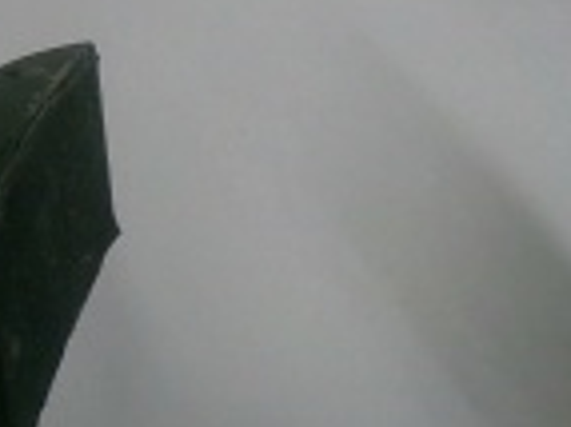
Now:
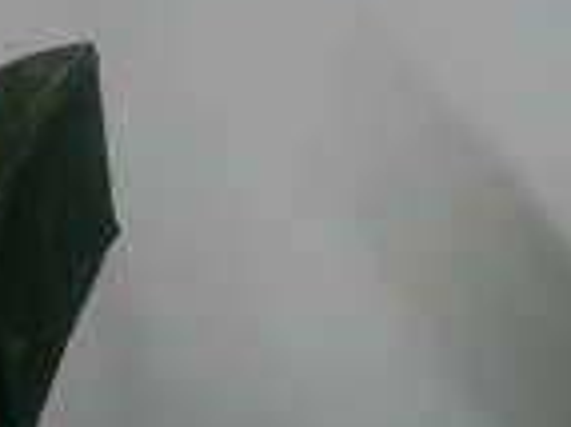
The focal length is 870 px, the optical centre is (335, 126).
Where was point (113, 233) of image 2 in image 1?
on the gripper
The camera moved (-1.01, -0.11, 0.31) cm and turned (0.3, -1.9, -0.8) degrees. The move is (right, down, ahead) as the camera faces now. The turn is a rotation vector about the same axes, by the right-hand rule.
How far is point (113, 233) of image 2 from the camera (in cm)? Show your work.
In image 1: it moves with the camera, so can't triangulate
Depth: about 10.8 cm
